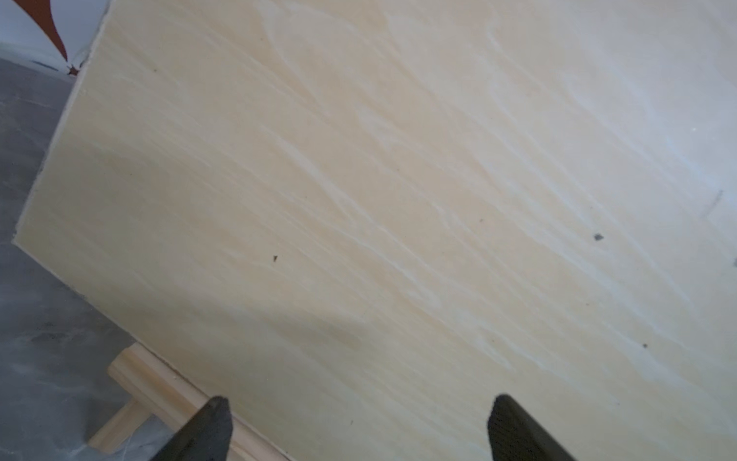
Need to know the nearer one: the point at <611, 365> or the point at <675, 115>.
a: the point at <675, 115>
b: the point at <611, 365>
a: the point at <675, 115>
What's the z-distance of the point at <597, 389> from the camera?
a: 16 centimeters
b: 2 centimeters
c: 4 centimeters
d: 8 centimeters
a: 16 centimeters
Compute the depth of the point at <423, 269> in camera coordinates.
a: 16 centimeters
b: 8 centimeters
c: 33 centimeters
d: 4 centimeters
a: 16 centimeters
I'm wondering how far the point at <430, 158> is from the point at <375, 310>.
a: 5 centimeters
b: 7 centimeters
b: 7 centimeters
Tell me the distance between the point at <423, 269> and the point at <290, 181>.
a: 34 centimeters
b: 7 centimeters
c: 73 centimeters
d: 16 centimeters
b: 7 centimeters
